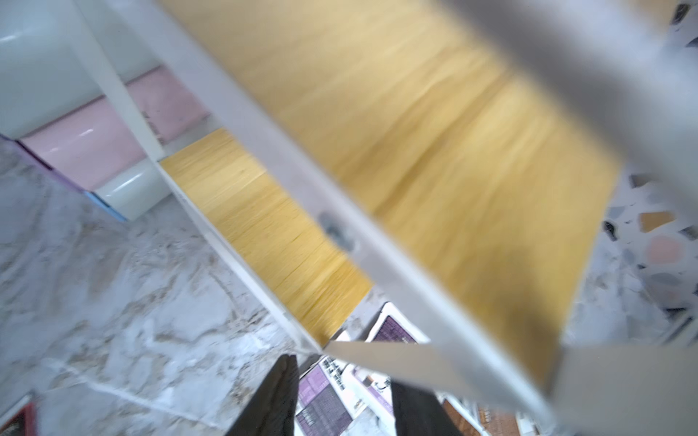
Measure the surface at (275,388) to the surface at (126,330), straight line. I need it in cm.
Estimated: 33.9 centimeters.

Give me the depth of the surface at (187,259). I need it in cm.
I'd estimate 33.7 centimeters.

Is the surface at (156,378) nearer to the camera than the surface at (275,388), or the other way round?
The surface at (275,388) is nearer.

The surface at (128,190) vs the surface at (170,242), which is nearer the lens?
The surface at (128,190) is nearer.

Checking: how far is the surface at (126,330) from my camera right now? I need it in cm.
The camera is 29.6 centimeters from the surface at (126,330).

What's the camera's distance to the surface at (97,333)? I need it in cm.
28.9 centimeters or so.

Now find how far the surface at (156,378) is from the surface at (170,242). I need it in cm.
Looks like 15.7 centimeters.

